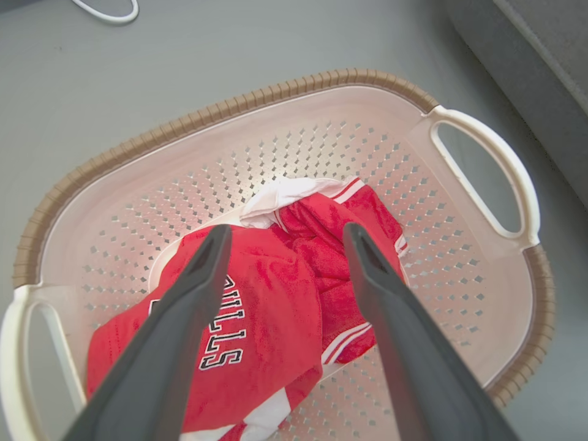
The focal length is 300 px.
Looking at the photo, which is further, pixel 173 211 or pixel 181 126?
pixel 173 211

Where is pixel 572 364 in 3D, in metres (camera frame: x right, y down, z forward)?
(0.305, 0.158, 0.311)

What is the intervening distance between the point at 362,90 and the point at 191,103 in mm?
239

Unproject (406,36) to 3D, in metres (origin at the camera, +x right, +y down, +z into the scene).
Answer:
(0.169, -0.276, 0.430)

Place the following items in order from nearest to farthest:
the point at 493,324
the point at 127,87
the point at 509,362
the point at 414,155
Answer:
the point at 509,362 → the point at 493,324 → the point at 414,155 → the point at 127,87

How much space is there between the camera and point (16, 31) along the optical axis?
0.37m

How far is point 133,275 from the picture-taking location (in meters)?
0.25

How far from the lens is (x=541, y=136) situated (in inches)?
13.43

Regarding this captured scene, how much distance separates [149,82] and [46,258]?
0.29 meters

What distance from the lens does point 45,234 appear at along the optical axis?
16.4 cm

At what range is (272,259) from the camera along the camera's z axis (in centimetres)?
21.9

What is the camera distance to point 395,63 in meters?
0.41

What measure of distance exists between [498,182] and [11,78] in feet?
2.07

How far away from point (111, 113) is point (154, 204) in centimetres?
20.8

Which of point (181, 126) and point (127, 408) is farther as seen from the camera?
point (181, 126)

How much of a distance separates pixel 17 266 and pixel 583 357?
0.51 meters

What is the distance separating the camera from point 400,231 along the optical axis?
0.30 meters

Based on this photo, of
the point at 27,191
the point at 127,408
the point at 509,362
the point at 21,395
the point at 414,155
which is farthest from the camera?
the point at 27,191

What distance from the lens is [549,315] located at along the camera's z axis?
17.2 centimetres

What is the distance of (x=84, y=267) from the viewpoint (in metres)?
0.20

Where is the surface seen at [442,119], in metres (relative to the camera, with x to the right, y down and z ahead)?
(0.103, -0.070, 0.202)

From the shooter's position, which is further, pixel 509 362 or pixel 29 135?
pixel 29 135

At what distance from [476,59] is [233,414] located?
0.54 m
